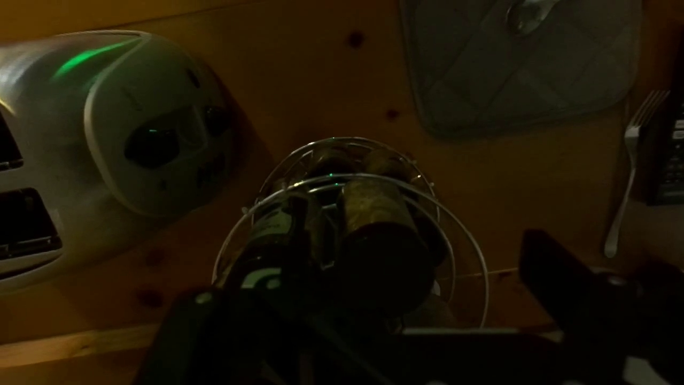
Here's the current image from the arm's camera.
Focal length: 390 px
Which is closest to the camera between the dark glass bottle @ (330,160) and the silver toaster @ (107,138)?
silver toaster
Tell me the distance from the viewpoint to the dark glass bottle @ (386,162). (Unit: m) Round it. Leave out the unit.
0.33
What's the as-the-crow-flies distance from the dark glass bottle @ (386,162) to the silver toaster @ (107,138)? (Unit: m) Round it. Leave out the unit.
0.20
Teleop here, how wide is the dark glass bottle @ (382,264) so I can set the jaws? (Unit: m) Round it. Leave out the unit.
0.04
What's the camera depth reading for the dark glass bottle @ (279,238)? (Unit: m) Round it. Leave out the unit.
0.19
